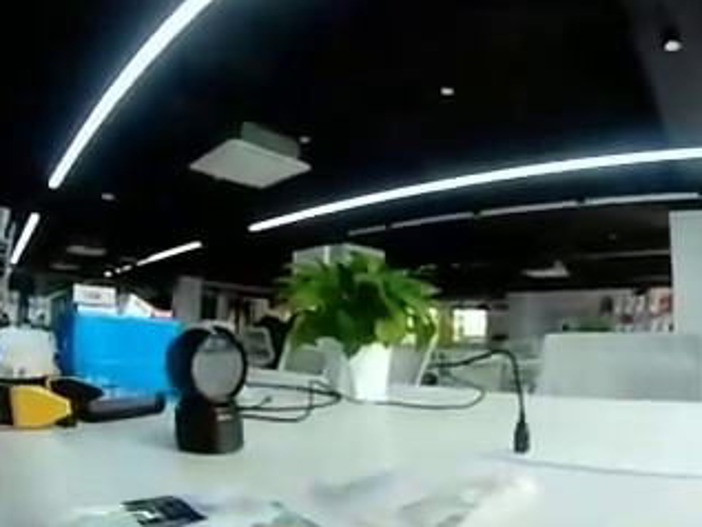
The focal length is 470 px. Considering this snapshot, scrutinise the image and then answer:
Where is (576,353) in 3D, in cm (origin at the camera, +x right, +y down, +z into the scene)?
(55.7, 22.2, 105.5)

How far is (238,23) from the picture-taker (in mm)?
2749

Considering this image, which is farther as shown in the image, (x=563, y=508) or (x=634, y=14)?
(x=634, y=14)

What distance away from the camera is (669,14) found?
6.399 ft

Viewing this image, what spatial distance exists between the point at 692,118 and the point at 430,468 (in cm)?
364.4

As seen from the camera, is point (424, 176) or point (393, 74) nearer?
point (393, 74)

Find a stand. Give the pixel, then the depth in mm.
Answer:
(209, 390), 474 mm

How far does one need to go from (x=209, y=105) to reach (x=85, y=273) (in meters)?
4.507

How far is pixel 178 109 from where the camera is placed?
3755 millimetres

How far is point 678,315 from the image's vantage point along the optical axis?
4198mm

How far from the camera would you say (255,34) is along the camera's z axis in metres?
2.859

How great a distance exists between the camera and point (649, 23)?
207.0 cm

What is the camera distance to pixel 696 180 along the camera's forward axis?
374.9cm

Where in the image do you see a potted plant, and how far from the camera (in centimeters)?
(351, 311), 94.2 centimeters

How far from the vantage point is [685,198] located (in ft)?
13.331

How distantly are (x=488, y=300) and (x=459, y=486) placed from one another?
17.422ft

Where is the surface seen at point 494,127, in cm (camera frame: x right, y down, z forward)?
(111.6, -113.1, 359.2)

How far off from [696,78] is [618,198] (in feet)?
7.037

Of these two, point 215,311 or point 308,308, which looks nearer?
point 308,308
